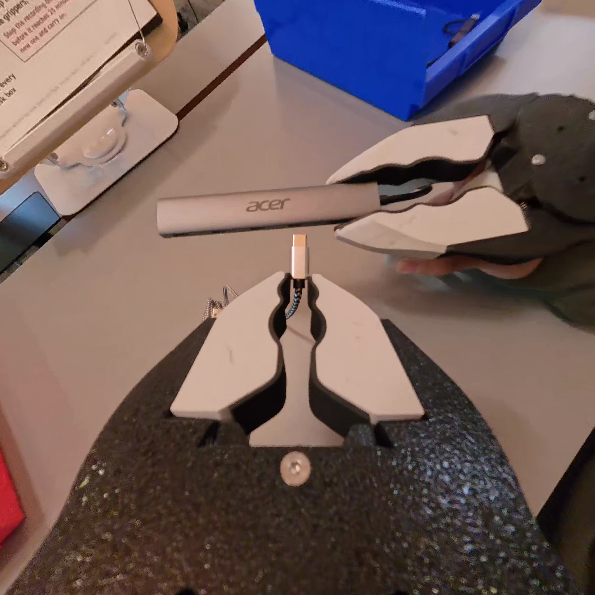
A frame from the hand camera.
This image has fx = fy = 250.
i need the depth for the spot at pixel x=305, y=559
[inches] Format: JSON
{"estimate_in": 1.5}

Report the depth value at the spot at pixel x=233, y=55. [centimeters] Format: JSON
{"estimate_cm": 42.0}

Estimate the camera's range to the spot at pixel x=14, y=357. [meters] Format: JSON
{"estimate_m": 0.300}

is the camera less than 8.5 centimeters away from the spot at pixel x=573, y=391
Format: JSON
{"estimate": false}

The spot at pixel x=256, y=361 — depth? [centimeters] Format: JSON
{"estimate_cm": 7.6}

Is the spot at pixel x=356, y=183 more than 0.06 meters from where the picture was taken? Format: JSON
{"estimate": true}

